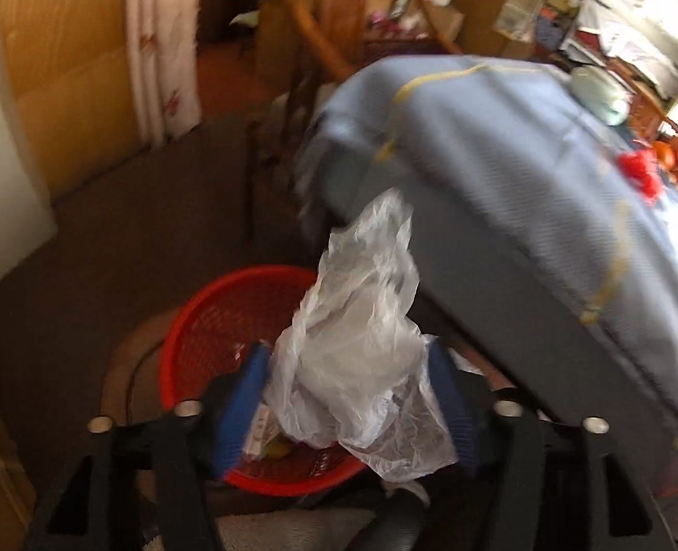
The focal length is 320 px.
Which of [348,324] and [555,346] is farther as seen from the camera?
[555,346]

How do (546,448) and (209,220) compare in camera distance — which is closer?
(546,448)

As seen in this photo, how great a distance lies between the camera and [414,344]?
0.108 meters

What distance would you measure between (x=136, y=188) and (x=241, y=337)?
107.6 cm

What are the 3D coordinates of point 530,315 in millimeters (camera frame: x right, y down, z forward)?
(112, 24, 161)

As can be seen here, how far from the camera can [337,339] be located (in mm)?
109

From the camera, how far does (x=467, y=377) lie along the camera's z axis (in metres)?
0.084

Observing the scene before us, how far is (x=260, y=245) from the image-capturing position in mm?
1018

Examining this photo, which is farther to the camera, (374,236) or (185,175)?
(185,175)

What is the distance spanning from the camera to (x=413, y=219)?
0.192 metres

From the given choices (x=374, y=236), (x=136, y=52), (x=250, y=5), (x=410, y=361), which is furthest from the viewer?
(x=250, y=5)

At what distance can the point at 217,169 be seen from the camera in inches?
47.15

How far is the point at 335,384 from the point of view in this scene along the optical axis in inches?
4.17

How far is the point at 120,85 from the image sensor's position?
93.8cm

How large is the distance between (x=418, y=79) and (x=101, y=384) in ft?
3.124

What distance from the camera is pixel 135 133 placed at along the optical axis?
1.170 meters

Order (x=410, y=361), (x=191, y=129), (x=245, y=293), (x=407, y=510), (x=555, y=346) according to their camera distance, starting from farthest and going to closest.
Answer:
(x=191, y=129) > (x=245, y=293) > (x=407, y=510) > (x=555, y=346) > (x=410, y=361)

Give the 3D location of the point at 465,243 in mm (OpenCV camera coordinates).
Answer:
(72, -18, 171)

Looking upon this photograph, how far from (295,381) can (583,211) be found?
0.573 feet

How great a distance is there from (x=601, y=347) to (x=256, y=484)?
0.247 meters

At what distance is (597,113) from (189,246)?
1158 mm

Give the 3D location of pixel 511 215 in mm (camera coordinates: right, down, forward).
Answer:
(91, -31, 148)

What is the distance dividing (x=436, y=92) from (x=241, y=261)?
88.5cm
